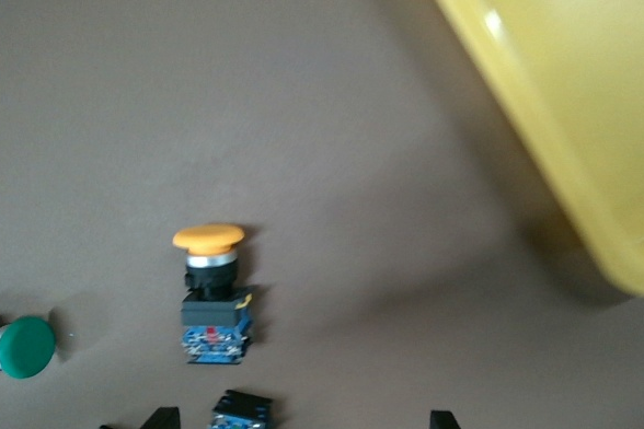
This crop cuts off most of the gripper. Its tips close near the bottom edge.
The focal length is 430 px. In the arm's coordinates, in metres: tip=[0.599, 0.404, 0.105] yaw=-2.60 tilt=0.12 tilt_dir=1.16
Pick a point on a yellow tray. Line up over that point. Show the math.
Yellow tray: pixel (586, 76)
Where the gripper would land: (334, 326)
Error right in the image: about 0.139 m
Error up in the image: about 0.145 m
Image right, in the arm's axes = (cos(yaw), sin(yaw)) = (cos(-2.60), sin(-2.60)) = (-0.857, -0.516)
Image up, in the arm's axes = (-sin(yaw), cos(yaw)) = (0.516, -0.857)
Move = error right * image right + error up * image up = 0.139 * (-0.857, -0.516) + 0.145 * (0.516, -0.857) = (-0.044, -0.196) m
Target = tip + move = (0.599, 0.404) + (-0.044, -0.196) = (0.555, 0.208) m
Distance to move = sqrt((-0.044)^2 + (-0.196)^2) = 0.201 m
Lined up before the move (within 0.02 m)? 0.201 >= 0.02, so no
